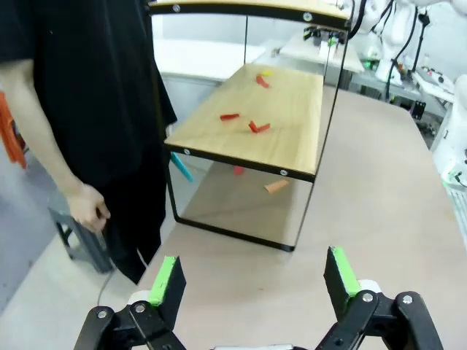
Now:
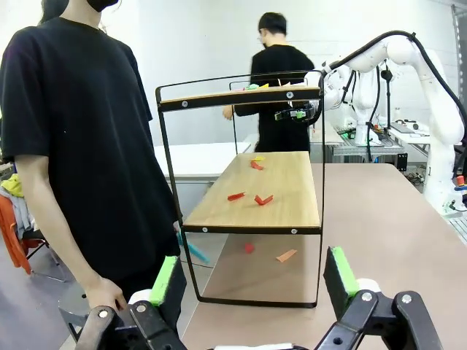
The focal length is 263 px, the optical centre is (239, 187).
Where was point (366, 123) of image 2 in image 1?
[391, 60]
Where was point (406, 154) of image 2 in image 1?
[424, 104]
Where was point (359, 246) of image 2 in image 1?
[354, 192]
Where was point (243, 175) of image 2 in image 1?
[244, 90]
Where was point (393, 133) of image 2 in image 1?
[417, 78]
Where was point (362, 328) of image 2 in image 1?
on the gripper
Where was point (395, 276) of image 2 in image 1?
[382, 238]
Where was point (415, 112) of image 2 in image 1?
[444, 65]
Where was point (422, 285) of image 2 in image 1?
[406, 257]
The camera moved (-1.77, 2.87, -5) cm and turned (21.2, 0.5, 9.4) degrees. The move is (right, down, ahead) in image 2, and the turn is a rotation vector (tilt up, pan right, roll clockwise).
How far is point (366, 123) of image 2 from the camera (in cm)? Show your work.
Same point in image 1: (391, 60)
Lens distortion: too large to triangulate
Estimated depth ≈ 177.0 cm
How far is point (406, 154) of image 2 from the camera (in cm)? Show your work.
Same point in image 1: (424, 104)
Lens distortion: too large to triangulate
Estimated depth ≈ 178.4 cm
